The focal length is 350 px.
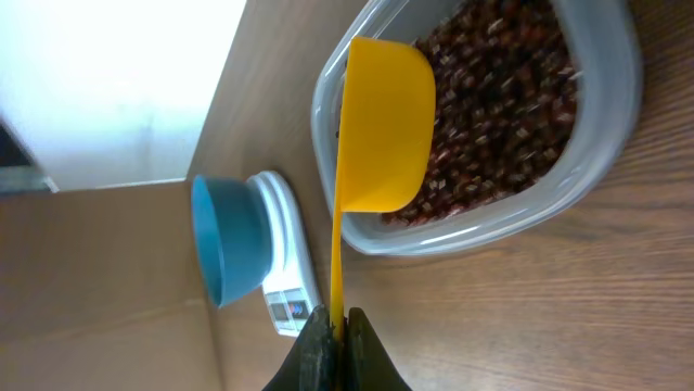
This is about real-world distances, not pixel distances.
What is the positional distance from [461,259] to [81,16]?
0.58 m

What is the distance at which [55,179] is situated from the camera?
98.6 centimetres

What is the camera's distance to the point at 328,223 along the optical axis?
38.4cm

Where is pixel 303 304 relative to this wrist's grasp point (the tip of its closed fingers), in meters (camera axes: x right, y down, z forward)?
(-0.048, 0.095, 0.322)

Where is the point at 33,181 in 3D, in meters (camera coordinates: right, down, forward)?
(-0.917, -0.039, 1.028)

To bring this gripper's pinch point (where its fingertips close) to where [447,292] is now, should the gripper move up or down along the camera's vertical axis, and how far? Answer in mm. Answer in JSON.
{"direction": "down", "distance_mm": 34}

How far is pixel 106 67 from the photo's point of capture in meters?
0.59

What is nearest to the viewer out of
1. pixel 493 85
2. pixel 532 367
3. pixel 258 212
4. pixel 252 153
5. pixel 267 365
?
pixel 493 85

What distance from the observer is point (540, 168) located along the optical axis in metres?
0.14

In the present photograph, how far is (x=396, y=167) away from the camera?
0.12 metres

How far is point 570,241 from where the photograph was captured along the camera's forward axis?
0.570 feet

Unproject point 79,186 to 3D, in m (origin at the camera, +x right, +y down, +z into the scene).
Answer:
(-0.809, -0.027, 1.067)

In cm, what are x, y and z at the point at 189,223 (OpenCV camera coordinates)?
(-52.7, 9.5, 119.6)

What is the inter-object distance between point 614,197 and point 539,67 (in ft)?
0.23

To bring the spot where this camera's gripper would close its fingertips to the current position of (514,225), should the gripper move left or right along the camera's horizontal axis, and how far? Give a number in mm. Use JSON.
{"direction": "right", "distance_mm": 60}

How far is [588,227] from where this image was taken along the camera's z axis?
6.55 inches

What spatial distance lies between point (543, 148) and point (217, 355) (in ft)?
3.87

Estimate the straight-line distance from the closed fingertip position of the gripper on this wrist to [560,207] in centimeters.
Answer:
7.7

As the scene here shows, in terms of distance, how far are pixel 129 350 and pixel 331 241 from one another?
97.8cm

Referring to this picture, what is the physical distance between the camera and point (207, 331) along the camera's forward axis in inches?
44.56

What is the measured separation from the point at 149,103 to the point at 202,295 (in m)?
0.68

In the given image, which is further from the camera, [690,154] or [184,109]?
[184,109]

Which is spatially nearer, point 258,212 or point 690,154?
point 690,154

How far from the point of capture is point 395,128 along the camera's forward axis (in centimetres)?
12.1

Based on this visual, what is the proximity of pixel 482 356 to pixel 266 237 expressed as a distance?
0.27m

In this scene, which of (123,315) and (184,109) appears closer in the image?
(184,109)

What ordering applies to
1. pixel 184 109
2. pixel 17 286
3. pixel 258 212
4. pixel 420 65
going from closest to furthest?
pixel 420 65, pixel 258 212, pixel 184 109, pixel 17 286
